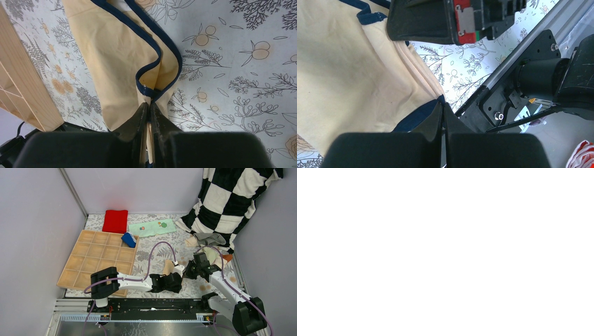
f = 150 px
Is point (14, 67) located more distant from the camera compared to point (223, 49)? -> yes
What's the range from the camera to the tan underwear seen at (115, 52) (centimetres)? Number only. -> 18.6
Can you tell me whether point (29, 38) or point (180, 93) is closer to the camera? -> point (180, 93)
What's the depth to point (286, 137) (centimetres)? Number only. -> 14.3
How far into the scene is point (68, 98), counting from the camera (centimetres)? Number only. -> 33.5
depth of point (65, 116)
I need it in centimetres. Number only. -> 39.7
